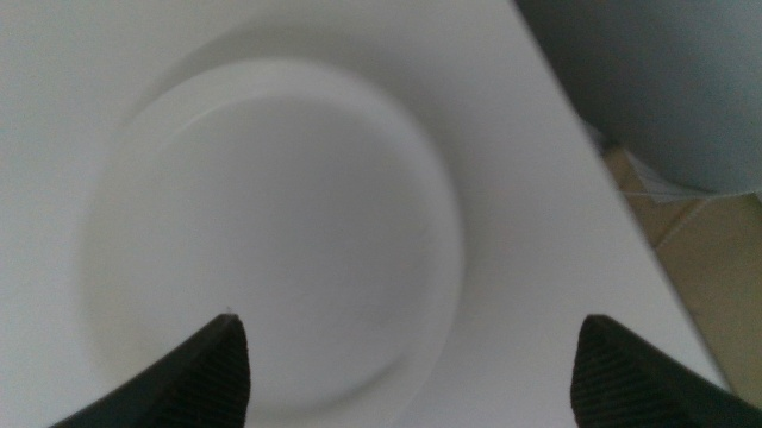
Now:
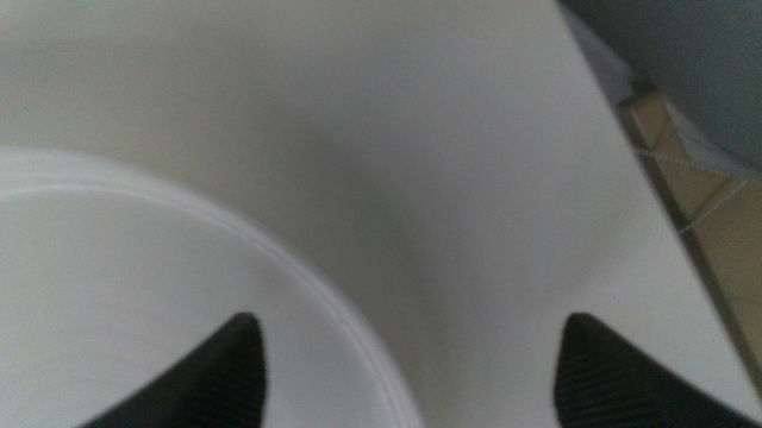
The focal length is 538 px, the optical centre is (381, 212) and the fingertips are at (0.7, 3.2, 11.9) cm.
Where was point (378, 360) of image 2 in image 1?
[441, 199]
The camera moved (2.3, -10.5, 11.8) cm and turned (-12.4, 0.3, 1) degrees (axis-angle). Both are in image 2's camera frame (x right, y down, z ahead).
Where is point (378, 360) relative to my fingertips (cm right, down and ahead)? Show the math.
Match in image 1: (441, 199)
Lens distortion: small
Corrected for the turn = (441, 199) rotated by (12.4, -0.3, -1) degrees = (439, 79)
Parallax in y = 79 - 360 = -281 px
Pixels from centre = 79 - 212 = -133 px
Depth = (focal length · move down - pixels from centre · move ahead) / parallax = (538 · (-10.5) - (-133) · 11.8) / (-281) = (-5649 - (-1569.4)) / (-281) = -4079.6 / (-281) = 14.5 cm
Right of the camera = (x - centre x) · depth / focal length = (378 - 381) · 14.5 / 538 = -0.1 cm
Down from the camera = (y - centre y) · depth / focal length = (360 - 212) · 14.5 / 538 = 4.0 cm
From the fingertips = (right, down, depth) - fingertips = (-0.1, 4.0, 14.5) - (0.7, 3.2, 11.9) = (-0.8, 0.8, 2.6) cm
Is that point where the fingertips would close? no
